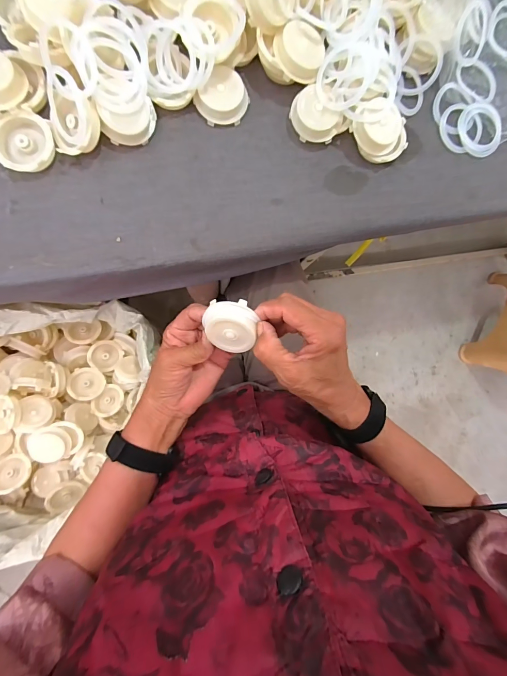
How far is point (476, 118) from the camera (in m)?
0.398
